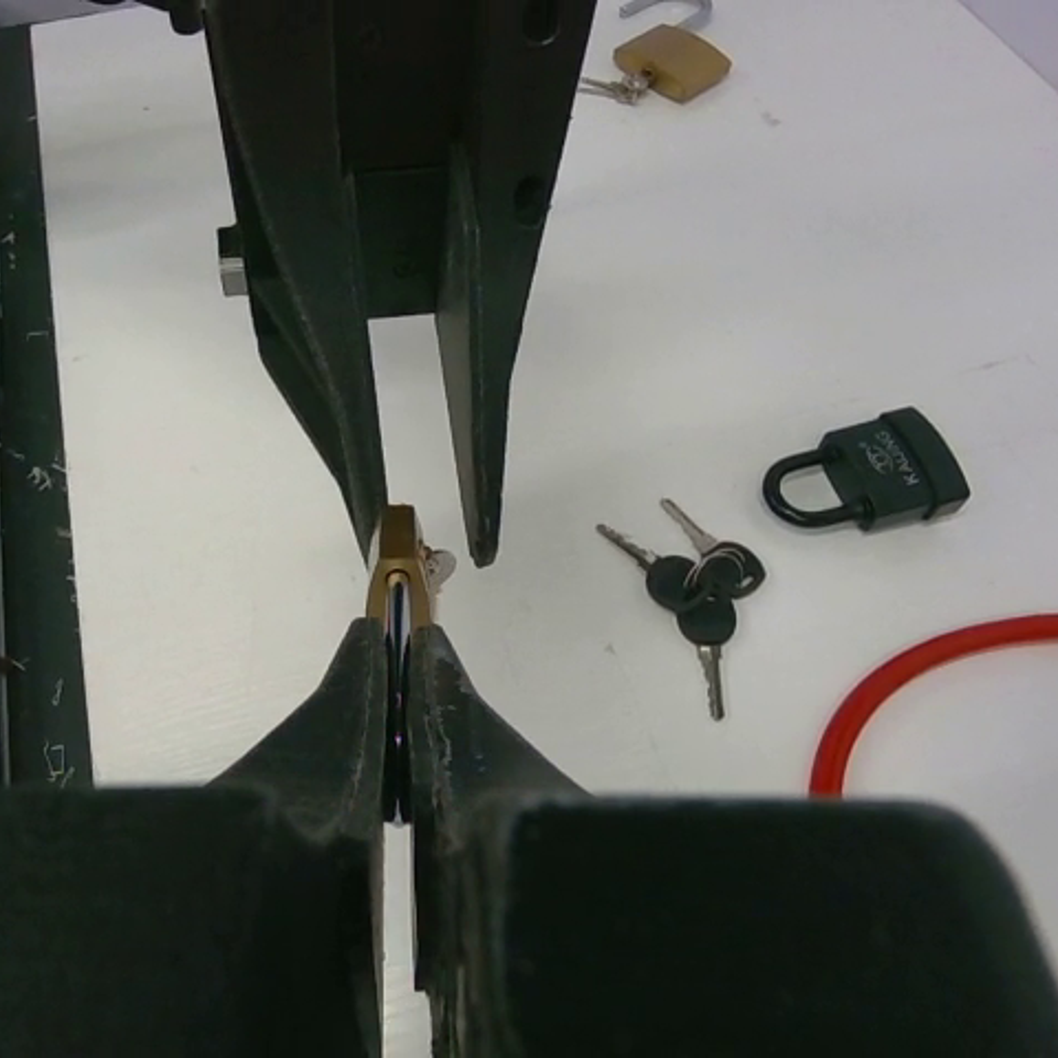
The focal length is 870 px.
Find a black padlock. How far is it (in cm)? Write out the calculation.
Location: (891, 468)
Opposite edges: (773, 511), (951, 452)
Apparent span = √((951 - 773)² + (511 - 452)²) = 188 px
True span ≈ 8.9 cm
Distance from the camera = focal length × true span / apparent span = 870 × 8.9 / 188 = 41.2 cm
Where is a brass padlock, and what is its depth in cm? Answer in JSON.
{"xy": [666, 56], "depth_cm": 60.5}
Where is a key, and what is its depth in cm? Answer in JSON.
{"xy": [730, 567], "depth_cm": 40.4}
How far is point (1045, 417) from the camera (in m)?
0.46
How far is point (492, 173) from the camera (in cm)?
16.9
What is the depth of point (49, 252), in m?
0.54
